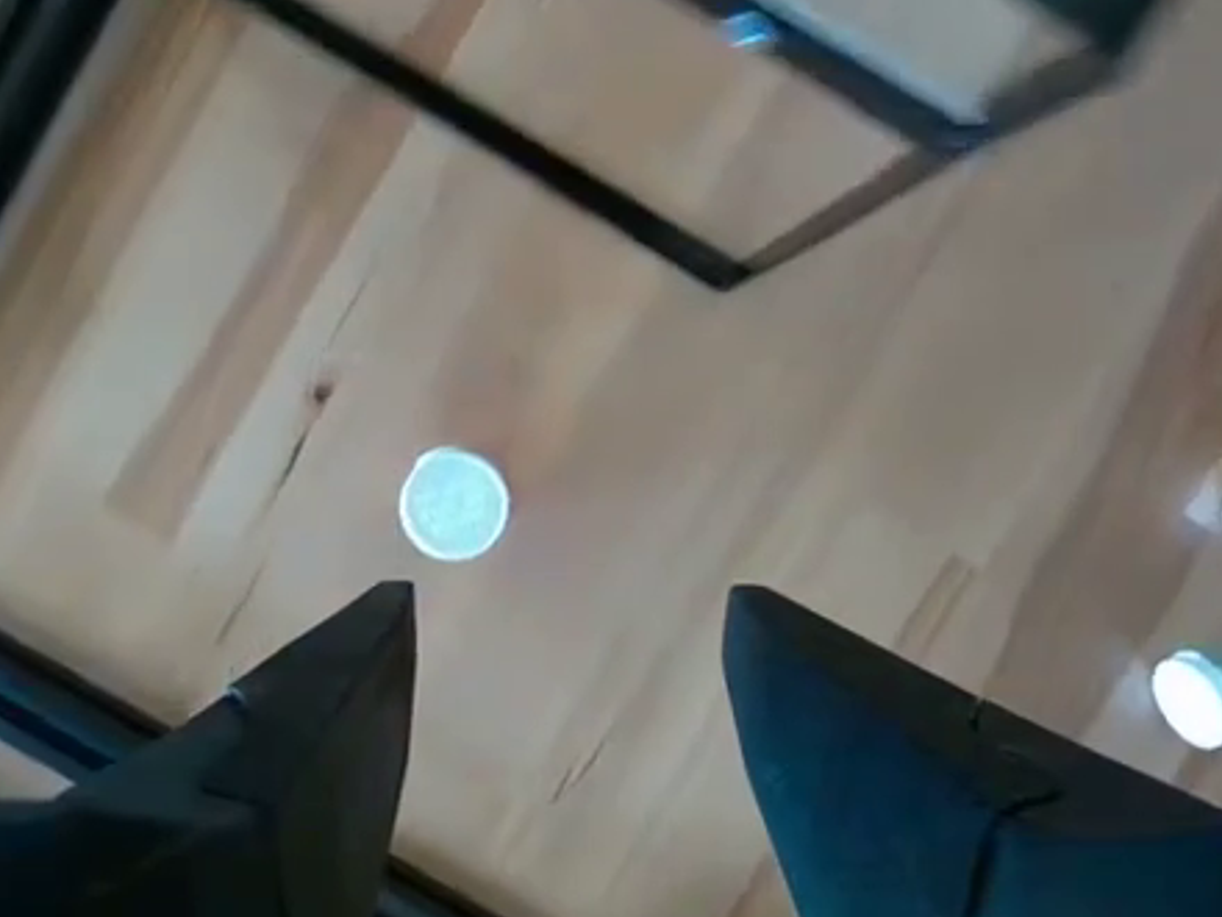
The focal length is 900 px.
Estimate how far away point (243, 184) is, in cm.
27.0
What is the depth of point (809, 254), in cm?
27.0
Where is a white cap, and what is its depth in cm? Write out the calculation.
Position in the image: (454, 490)
Edges: (454, 448), (454, 559)
Span in the image = 559 - 448 = 111 px
Real span ≈ 2.7 cm
Distance = focal length × real span / span in the image = 900 × 2.7 / 111 = 21.9 cm
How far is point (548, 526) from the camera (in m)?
0.276
